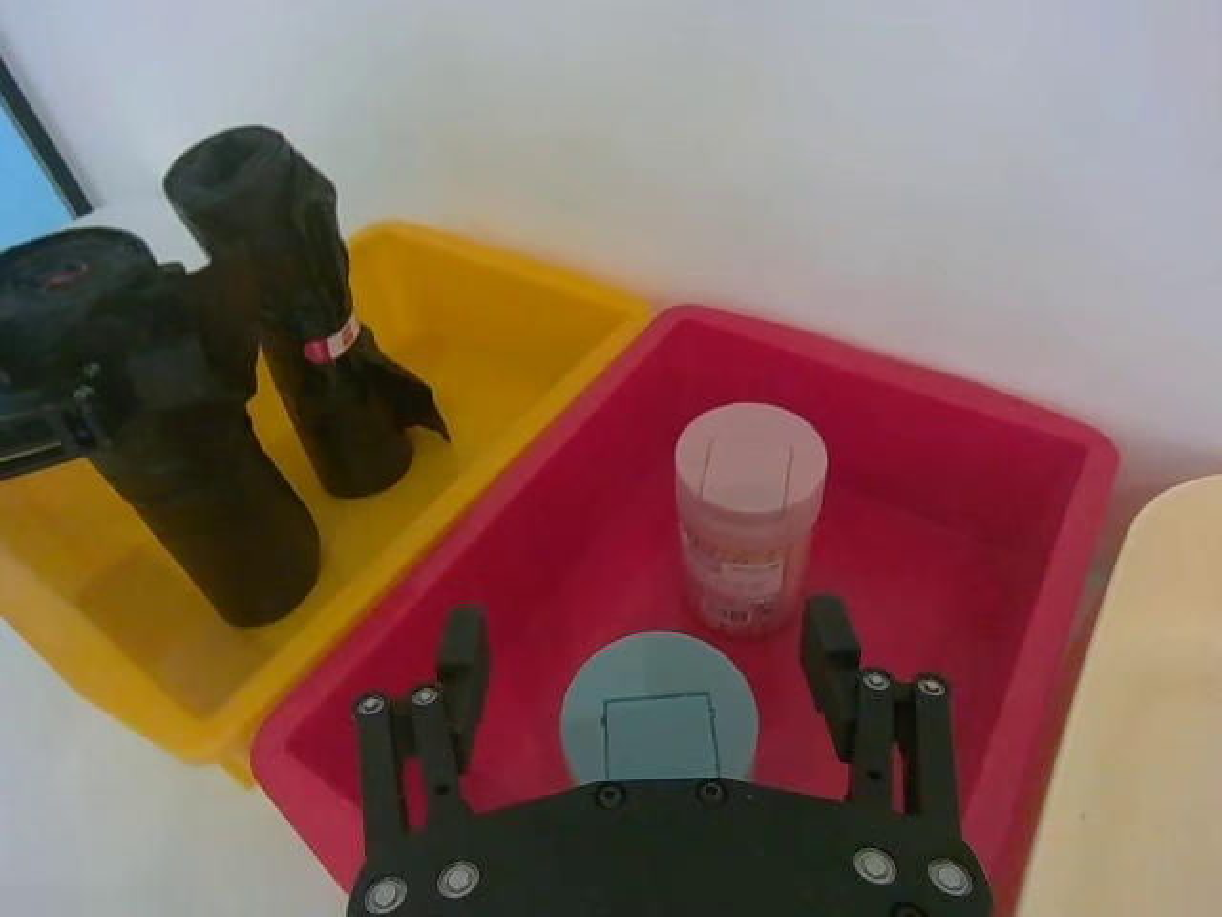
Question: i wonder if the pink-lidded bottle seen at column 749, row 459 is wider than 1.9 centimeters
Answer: yes

